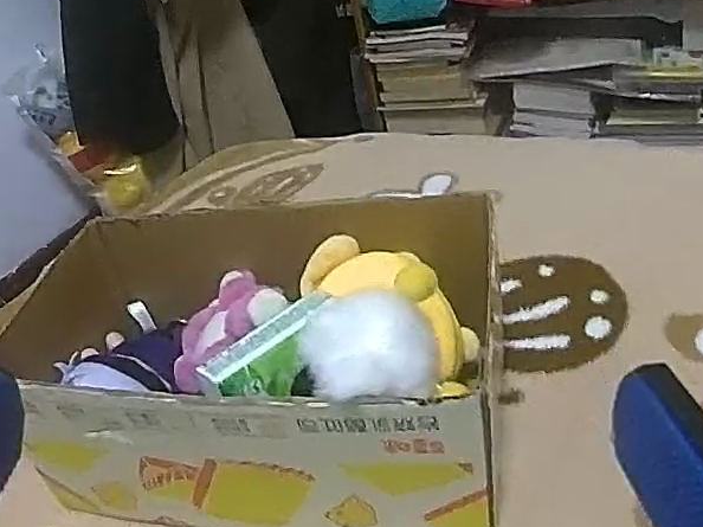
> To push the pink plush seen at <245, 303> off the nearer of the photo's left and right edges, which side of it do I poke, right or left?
right
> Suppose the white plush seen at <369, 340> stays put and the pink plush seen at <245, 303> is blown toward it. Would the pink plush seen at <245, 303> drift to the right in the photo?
yes
